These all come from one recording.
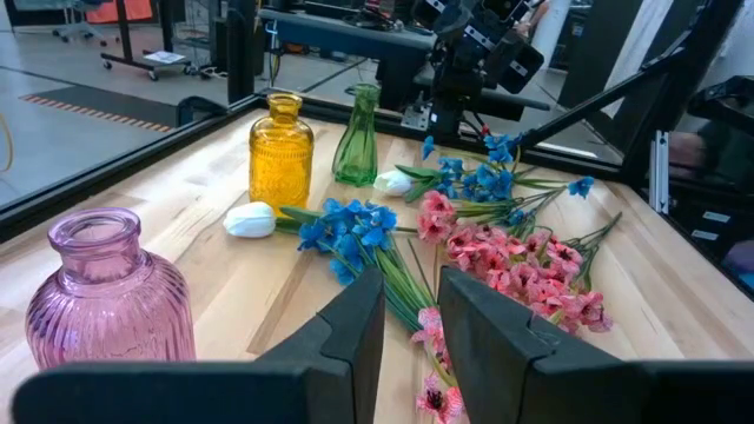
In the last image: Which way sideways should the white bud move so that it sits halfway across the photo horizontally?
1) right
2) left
1

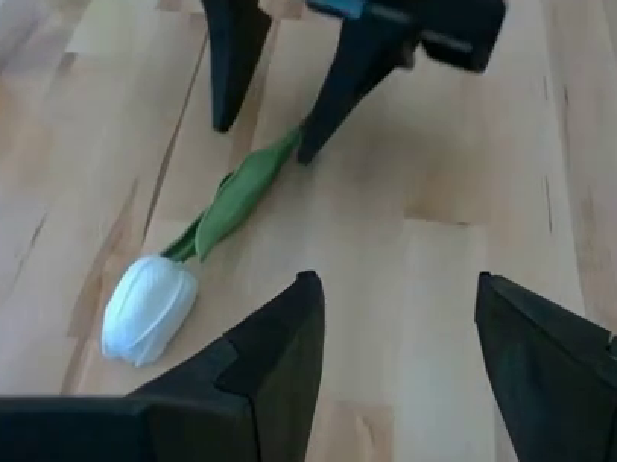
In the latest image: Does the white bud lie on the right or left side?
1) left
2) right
1

